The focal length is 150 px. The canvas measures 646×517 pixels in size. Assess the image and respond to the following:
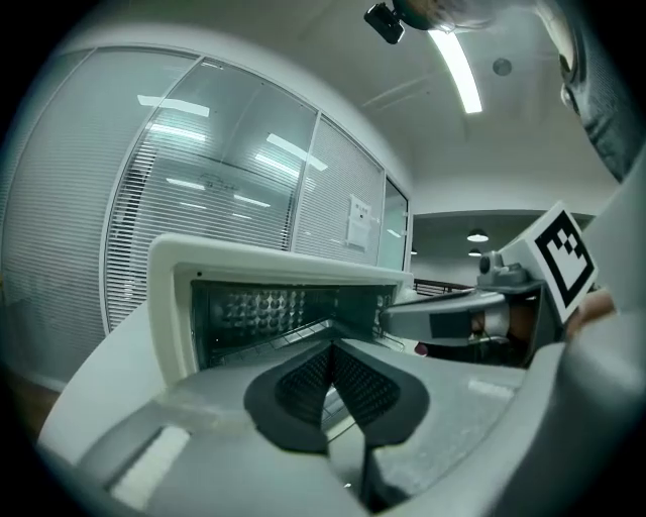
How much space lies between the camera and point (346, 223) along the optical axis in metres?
1.320

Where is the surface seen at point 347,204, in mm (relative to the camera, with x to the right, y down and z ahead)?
(199, -530, 1313)

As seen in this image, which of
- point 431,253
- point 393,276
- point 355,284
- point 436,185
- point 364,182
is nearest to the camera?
point 355,284

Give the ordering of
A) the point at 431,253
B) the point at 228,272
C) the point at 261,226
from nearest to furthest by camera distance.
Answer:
the point at 228,272, the point at 261,226, the point at 431,253

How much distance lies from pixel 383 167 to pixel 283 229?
154.4cm

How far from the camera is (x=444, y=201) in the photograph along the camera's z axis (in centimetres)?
196.2

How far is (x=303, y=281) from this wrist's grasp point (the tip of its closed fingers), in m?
0.056

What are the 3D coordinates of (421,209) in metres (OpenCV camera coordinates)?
(1.605, -0.898, 2.225)

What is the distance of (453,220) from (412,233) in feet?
3.127

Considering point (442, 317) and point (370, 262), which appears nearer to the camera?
point (442, 317)

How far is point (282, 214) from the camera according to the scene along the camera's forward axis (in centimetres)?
93.7

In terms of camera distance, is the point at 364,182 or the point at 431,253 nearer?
the point at 364,182

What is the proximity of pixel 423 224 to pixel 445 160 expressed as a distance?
51.23 inches

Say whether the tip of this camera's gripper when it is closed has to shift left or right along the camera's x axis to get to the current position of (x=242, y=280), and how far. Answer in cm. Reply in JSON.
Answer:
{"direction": "left", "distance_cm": 7.1}

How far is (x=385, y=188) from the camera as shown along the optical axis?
1.694 m

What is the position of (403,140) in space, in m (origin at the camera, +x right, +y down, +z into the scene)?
(1.365, -2.155, 2.074)

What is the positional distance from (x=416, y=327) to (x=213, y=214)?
0.940 m

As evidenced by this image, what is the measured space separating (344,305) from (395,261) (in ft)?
6.271

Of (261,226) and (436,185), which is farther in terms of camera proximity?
(436,185)

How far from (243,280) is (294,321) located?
33.1cm

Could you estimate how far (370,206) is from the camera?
1.546 metres

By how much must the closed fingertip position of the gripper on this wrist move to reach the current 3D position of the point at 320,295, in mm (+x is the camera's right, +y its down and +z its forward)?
(-24, 44, 337)

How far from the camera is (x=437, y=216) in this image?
2.189 metres

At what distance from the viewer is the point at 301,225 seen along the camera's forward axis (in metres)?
1.032

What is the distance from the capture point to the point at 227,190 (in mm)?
712

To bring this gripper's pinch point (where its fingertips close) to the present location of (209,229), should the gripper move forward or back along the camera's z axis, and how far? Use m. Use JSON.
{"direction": "forward", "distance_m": 0.570}

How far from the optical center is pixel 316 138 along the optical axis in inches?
41.06
